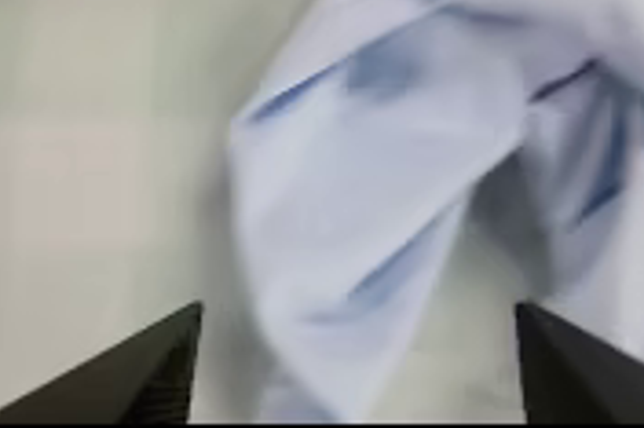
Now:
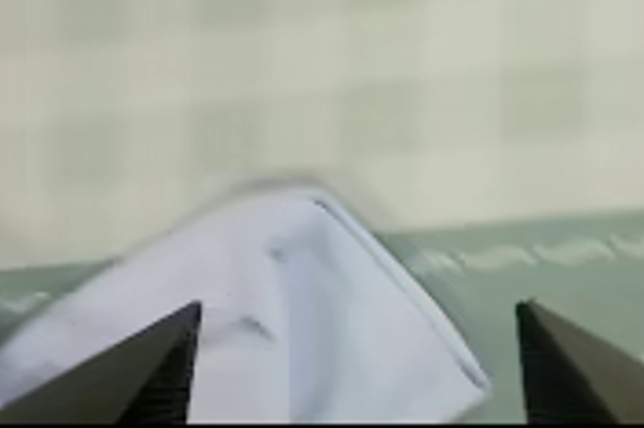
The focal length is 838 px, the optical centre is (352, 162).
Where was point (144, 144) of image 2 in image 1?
out of view
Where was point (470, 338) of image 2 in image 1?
out of view
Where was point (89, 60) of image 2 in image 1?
out of view
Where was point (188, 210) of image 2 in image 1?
out of view
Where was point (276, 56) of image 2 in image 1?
out of view
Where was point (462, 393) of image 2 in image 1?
out of view
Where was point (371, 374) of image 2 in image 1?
out of view
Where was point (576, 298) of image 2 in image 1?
out of view
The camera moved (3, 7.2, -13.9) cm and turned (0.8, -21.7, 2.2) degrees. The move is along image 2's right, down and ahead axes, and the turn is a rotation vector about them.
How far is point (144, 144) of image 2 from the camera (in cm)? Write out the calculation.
In image 1: out of view, so can't triangulate
Depth ≈ 45.8 cm
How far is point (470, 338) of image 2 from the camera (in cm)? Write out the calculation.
In image 1: out of view, so can't triangulate
Depth ≈ 41.3 cm
